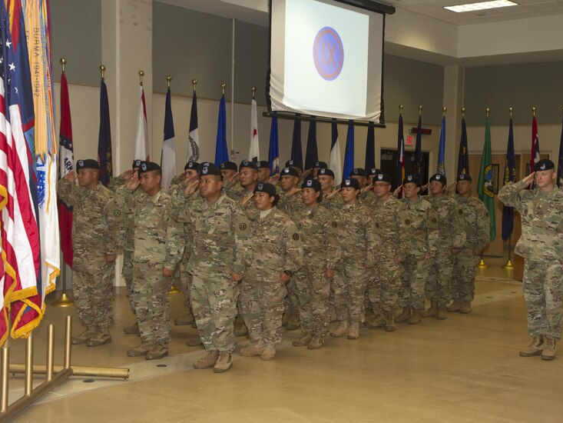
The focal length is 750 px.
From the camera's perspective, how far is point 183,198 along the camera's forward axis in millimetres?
6087

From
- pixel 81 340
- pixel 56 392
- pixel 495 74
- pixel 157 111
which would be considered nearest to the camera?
pixel 56 392

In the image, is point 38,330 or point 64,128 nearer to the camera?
point 38,330

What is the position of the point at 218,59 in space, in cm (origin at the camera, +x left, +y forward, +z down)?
(92, 1088, -221)

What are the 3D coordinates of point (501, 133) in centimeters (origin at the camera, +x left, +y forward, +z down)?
(-437, 1483, -155)

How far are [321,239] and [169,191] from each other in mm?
2003

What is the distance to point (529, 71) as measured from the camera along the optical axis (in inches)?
567

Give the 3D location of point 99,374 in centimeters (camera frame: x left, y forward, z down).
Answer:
(131, 538, 118)

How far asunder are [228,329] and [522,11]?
9.37 meters

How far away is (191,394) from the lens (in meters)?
5.05

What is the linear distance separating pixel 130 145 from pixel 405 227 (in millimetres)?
3782

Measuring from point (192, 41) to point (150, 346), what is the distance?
5595 mm

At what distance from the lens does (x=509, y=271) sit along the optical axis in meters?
12.8

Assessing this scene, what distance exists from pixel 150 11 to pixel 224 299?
5.29 metres

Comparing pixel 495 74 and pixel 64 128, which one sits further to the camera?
pixel 495 74

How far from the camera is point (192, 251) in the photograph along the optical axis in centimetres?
590

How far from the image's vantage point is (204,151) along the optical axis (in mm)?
10754

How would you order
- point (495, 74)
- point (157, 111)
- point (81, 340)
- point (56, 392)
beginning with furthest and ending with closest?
point (495, 74)
point (157, 111)
point (81, 340)
point (56, 392)

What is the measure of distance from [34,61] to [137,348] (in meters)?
2.77

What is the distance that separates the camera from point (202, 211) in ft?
18.9

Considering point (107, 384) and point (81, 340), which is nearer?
point (107, 384)

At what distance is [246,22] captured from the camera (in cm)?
1130

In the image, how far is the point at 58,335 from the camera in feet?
22.5
